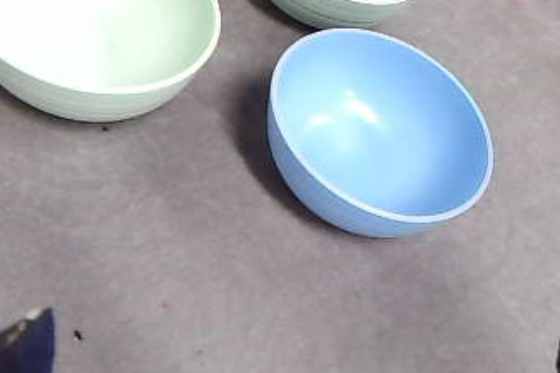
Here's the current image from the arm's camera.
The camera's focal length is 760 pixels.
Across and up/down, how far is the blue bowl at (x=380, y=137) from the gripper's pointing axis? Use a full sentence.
To line the gripper up with the blue bowl at (x=380, y=137) in its own frame, it should move 43 millimeters right and 74 millimeters down.
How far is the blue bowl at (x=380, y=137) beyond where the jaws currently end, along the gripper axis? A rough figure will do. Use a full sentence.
Moving straight along its axis, the tool tip reaches the level of the blue bowl after 353 millimeters.
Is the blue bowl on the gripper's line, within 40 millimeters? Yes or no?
no
